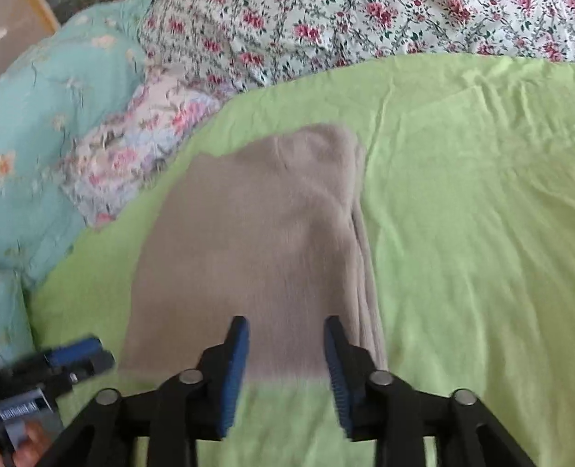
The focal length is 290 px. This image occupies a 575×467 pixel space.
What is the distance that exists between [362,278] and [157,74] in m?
0.715

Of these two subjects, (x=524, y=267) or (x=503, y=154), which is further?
(x=503, y=154)

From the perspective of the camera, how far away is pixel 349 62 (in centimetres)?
46.6

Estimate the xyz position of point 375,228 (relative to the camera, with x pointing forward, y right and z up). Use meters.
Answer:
(0.237, 0.076, 0.005)

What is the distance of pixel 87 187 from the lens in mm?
524

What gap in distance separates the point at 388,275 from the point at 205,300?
14.1cm

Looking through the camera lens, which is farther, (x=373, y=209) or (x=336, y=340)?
(x=373, y=209)

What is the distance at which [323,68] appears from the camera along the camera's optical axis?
50.2cm

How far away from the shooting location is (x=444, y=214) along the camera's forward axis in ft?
0.717

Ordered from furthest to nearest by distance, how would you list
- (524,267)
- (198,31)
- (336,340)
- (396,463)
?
(198,31) > (524,267) > (336,340) > (396,463)

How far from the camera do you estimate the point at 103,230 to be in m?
0.519

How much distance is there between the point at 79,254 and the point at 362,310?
573 millimetres

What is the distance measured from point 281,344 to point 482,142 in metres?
0.296

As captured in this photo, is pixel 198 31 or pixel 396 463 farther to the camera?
pixel 198 31

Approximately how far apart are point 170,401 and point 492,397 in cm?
16.7

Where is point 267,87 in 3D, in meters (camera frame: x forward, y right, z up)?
(0.546, -0.041, 0.310)

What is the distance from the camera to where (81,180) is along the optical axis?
516mm

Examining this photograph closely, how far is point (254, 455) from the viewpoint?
144 millimetres

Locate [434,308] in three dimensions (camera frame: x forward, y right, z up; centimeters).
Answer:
(17.2, 10.2, -5.0)

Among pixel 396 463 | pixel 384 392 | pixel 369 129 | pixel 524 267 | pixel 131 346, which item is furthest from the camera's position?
pixel 369 129

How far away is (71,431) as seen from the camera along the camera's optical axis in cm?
4.3

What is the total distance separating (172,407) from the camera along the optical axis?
5.9 cm
